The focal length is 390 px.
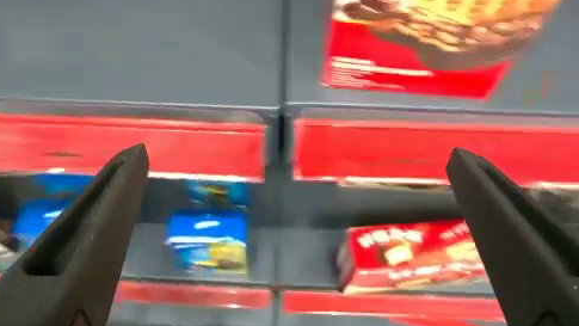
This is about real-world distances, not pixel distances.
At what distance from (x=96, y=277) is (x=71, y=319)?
1.3 cm

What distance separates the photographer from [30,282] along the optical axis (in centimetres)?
7.1

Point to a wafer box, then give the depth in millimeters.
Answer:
(448, 16), 185 millimeters

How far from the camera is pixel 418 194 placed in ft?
2.039

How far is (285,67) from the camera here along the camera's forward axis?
24.4 centimetres

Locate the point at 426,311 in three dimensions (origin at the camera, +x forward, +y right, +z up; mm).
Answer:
(567, 198, -215)

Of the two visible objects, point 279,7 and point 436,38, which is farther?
point 279,7

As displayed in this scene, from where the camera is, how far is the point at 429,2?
17.9cm

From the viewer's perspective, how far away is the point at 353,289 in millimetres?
531

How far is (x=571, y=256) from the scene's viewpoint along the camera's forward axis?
86 millimetres

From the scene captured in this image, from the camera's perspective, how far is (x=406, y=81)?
223 mm

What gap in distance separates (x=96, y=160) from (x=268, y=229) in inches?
15.06

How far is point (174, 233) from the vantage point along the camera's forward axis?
0.471 meters

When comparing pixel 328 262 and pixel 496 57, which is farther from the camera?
pixel 328 262

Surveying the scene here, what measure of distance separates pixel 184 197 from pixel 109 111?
1.278 ft

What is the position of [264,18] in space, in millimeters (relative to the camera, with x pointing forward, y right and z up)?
(268, -17, 99)

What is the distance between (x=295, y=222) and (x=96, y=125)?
1.341 ft

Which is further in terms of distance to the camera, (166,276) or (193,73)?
(166,276)
